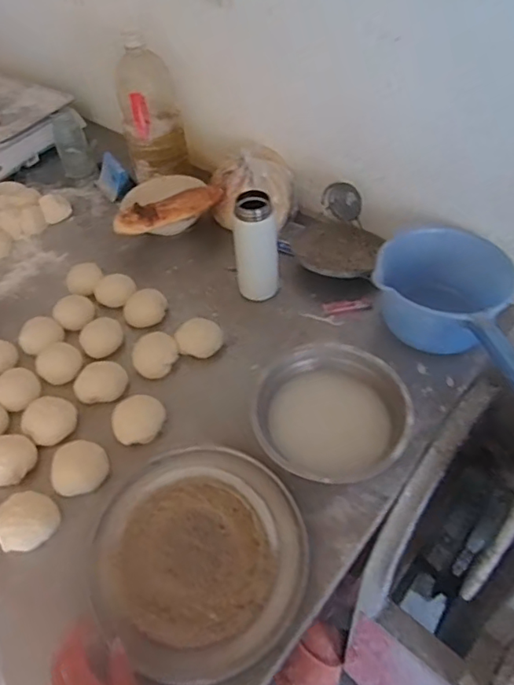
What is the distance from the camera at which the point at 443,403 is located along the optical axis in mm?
763

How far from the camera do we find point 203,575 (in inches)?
24.32

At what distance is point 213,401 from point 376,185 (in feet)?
1.449

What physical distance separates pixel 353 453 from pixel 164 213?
0.523 metres

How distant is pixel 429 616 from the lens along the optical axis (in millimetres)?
1317

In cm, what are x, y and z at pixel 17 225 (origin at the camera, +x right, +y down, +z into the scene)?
(-48.5, -23.8, 104.6)

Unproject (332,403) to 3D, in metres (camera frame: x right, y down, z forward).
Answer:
(0.096, 0.075, 0.728)

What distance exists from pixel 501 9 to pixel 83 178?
898mm

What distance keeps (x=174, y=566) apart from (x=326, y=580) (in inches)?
6.49

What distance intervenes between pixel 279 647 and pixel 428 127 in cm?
66.7

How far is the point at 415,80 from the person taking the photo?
28.18 inches

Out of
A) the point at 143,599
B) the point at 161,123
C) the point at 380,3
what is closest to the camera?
the point at 143,599

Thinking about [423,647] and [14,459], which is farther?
[423,647]

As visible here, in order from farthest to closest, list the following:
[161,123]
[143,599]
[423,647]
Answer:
[161,123] → [423,647] → [143,599]

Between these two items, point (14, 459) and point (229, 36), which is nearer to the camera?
point (14, 459)

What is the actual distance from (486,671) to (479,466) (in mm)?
374

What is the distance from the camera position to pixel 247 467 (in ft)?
2.290

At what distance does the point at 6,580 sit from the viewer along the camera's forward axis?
0.629 m

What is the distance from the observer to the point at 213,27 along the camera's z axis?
0.860 meters

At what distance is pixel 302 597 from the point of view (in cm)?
60.7

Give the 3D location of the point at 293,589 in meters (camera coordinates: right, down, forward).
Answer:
(0.036, 0.252, 0.610)

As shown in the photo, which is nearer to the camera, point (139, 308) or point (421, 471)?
point (421, 471)

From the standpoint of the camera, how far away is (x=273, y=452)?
0.677 meters
